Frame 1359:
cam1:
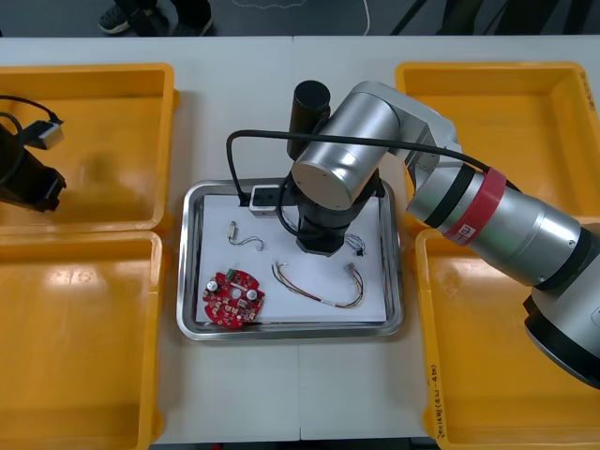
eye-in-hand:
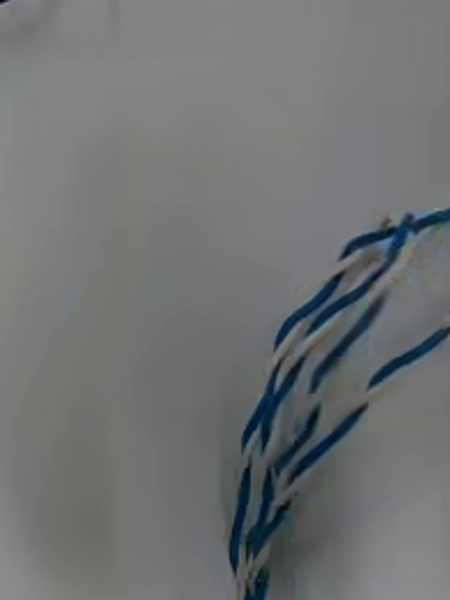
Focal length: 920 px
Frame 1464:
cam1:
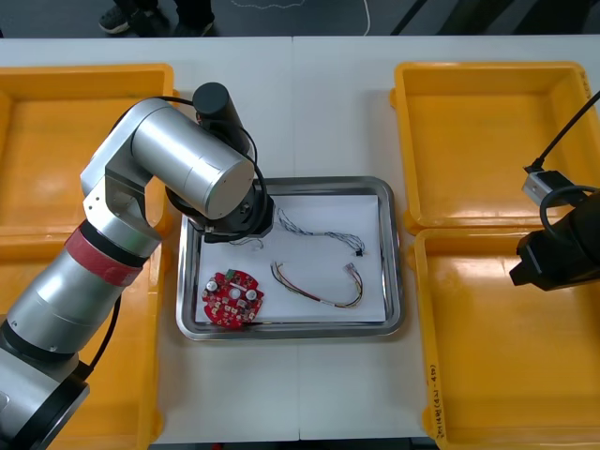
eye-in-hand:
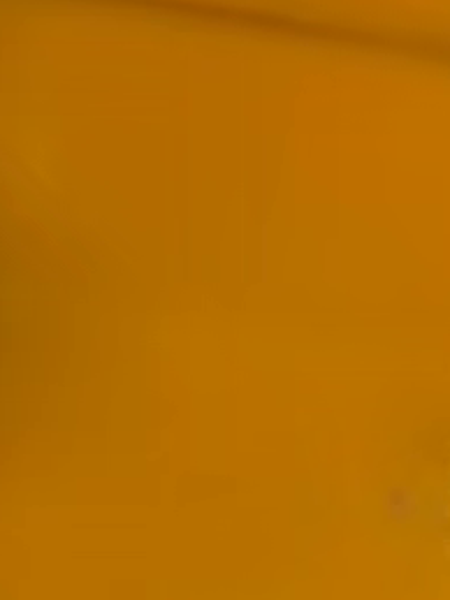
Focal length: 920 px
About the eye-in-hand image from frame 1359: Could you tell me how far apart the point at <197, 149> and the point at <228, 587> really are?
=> ~57 millimetres
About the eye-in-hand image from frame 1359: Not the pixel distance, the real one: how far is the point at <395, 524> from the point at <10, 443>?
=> ~50 millimetres
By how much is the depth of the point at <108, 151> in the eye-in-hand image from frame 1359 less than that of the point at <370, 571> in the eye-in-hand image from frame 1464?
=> 145 millimetres
